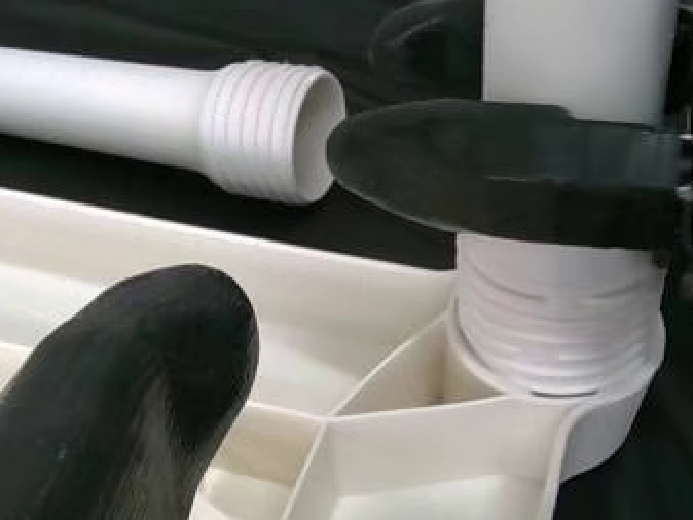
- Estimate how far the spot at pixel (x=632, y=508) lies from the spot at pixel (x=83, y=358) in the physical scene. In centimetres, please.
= 16.8
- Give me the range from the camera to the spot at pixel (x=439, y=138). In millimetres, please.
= 153
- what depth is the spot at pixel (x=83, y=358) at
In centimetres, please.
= 7.3
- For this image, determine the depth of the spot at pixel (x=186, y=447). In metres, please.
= 0.083
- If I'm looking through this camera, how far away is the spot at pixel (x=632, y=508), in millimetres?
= 203
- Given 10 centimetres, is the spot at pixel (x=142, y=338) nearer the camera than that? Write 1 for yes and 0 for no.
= 1
